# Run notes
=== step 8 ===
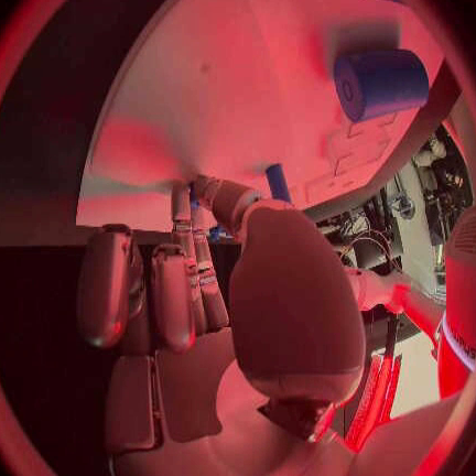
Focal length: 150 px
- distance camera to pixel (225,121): 0.086 m.
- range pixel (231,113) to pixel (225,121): 0.007 m.
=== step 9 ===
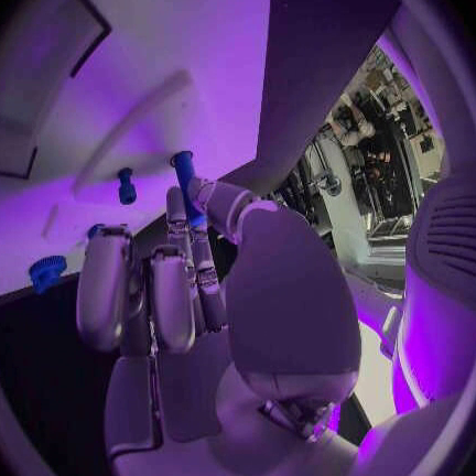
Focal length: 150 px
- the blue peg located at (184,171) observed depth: 0.114 m.
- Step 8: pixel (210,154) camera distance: 0.111 m.
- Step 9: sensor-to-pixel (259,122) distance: 0.142 m.
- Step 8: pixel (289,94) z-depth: 0.075 m.
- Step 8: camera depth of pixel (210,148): 0.104 m.
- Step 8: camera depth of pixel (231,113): 0.081 m.
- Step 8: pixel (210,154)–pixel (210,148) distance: 0.007 m.
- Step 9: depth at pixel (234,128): 0.131 m.
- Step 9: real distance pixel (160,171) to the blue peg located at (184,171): 0.030 m.
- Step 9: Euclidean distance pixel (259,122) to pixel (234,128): 0.032 m.
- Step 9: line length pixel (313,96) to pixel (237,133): 0.097 m.
